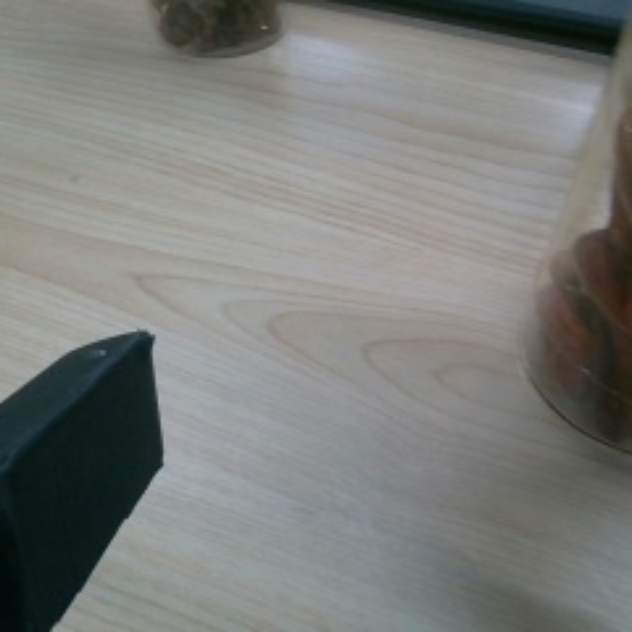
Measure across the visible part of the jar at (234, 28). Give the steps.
True span: about 5.4 cm
Edges: (159, 28), (280, 28)
Span in pixels = 280 - 159 = 121 px
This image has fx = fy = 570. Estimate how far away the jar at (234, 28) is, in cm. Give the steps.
Depth = focal length * true span / span in pixels = 570 * 5.4 / 121 = 25.4 cm
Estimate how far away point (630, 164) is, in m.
0.104
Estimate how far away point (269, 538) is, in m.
0.132
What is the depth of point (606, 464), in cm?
14.4
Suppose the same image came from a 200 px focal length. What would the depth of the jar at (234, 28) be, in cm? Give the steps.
Depth = focal length * true span / span in pixels = 200 * 5.4 / 121 = 8.9 cm
